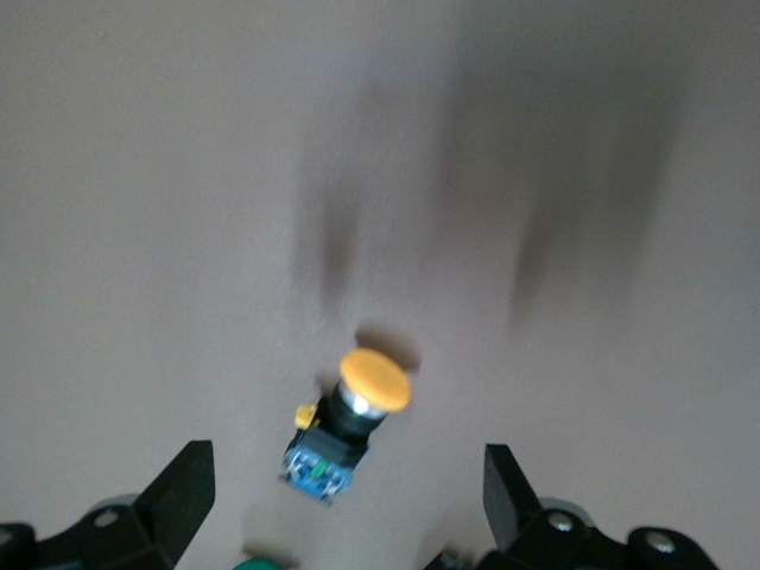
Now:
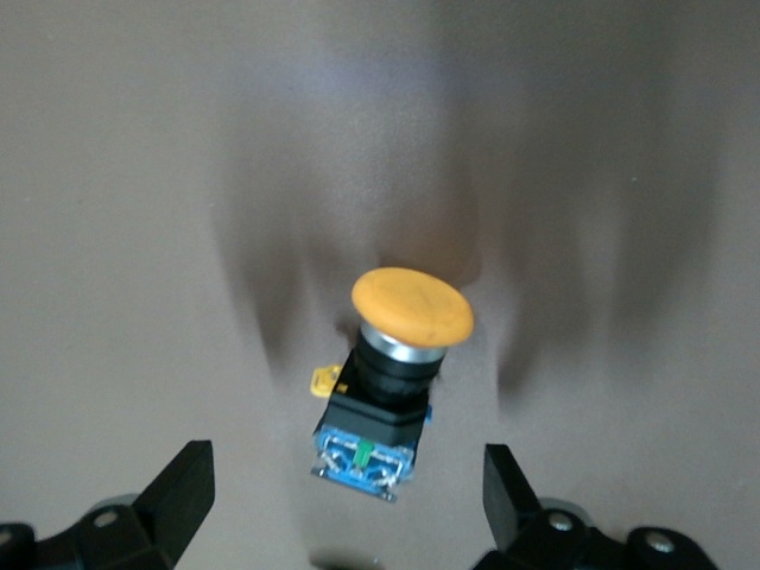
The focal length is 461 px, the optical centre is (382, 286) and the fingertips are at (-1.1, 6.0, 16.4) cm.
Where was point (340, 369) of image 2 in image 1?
[315, 409]
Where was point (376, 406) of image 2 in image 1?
[338, 438]
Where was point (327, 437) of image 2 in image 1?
[297, 453]
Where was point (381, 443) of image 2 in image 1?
[335, 463]
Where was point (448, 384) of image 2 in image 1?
[381, 430]
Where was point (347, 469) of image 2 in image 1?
[304, 478]
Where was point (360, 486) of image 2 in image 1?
[309, 492]
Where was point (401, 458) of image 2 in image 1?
[344, 476]
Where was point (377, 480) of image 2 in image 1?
[322, 489]
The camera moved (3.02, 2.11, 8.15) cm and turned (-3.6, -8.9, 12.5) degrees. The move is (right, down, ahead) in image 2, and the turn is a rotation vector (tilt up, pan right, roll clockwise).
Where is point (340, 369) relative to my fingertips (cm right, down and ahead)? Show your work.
Match in image 1: (315, 409)
Lens distortion: small
Without the rotation = (315, 409) rotated by (3.6, 8.9, -12.5) degrees = (411, 382)
Disparity in x = 411 - 340 = 71 px
Pixels from centre = 411 - 382 = 29 px
Depth = (focal length * move right - pixels from centre * move ahead) / disparity = (461 * 3.02 - 29 * 8.15) / 71 = (1392.22 - 236.35) / 71 = 1155.87 / 71 = 16.3 cm
Right of the camera = (x - centre x) * depth / focal length = (340 - 382) * 16.3 / 461 = -1.5 cm
Down from the camera = (y - centre y) * depth / focal length = (369 - 286) * 16.3 / 461 = 2.9 cm
From the fingertips = (right, down, depth) - fingertips = (-1.5, 2.9, 16.3) - (-1.1, 6.0, 16.4) = (-0.4, -3.1, -0.1) cm
Is that point where the fingertips would close? no
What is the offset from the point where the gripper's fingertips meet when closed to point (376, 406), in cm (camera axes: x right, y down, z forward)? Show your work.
Match in image 1: (338, 438)
Lens distortion: small
Without the rotation = (338, 438) rotated by (3.6, 8.9, -12.5) degrees = (440, 405)
Disparity in x = 440 - 376 = 64 px
Pixels from centre = 440 - 382 = 58 px
Depth = (focal length * move right - pixels from centre * move ahead) / disparity = (461 * 3.02 - 58 * 8.15) / 64 = (1392.22 - 472.7) / 64 = 919.52 / 64 = 14.4 cm
Right of the camera = (x - centre x) * depth / focal length = (376 - 382) * 14.4 / 461 = -0.2 cm
Down from the camera = (y - centre y) * depth / focal length = (406 - 286) * 14.4 / 461 = 3.7 cm
From the fingertips = (right, down, depth) - fingertips = (-0.2, 3.7, 14.4) - (-1.1, 6.0, 16.4) = (0.9, -2.3, -2.0) cm
Is that point where the fingertips would close? no
